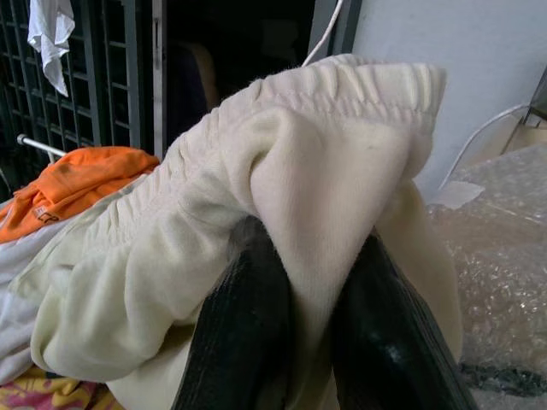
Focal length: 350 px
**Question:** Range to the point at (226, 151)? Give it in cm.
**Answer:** Approx. 8.2 centimetres.

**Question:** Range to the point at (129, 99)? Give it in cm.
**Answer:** Approx. 106.3 centimetres.

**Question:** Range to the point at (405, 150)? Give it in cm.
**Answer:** Approx. 7.6 centimetres.

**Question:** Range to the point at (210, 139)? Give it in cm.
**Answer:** Approx. 9.4 centimetres.

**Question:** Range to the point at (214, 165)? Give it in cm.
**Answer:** Approx. 8.5 centimetres.

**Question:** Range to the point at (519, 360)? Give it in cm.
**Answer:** Approx. 20.2 centimetres.

